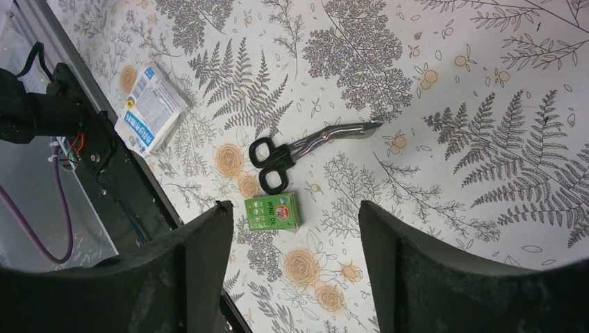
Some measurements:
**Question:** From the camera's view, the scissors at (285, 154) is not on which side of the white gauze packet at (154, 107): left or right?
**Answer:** Left.

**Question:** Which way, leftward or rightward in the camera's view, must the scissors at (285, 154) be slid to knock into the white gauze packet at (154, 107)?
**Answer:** Leftward.

